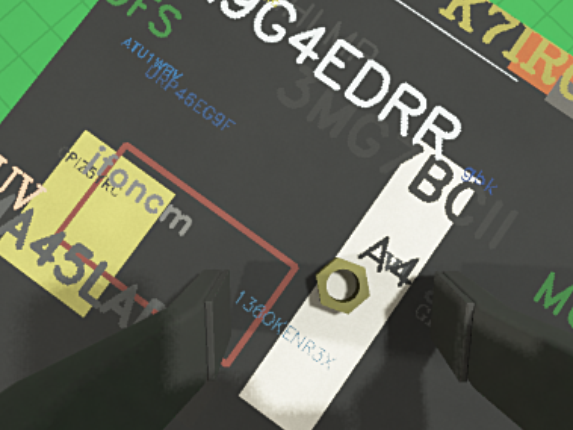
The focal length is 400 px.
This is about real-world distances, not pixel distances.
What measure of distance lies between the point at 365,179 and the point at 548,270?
70 millimetres

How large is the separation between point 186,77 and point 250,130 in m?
0.030

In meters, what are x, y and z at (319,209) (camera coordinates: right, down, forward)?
(0.012, -0.002, 0.139)

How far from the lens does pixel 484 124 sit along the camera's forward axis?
139 millimetres

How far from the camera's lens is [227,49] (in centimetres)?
14.6

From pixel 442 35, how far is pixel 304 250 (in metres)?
0.092

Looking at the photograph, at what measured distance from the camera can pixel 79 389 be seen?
6.7cm

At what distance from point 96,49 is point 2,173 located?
0.055 m

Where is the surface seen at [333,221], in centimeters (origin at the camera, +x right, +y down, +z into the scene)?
(1.6, 0.2, 13.9)

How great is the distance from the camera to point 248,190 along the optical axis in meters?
0.141

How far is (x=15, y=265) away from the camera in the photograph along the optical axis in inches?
5.58

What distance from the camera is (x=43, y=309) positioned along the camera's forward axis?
14.0cm

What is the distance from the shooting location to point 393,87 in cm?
14.2

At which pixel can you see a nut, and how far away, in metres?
[359,294], 0.128 metres

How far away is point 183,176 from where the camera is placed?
0.142m
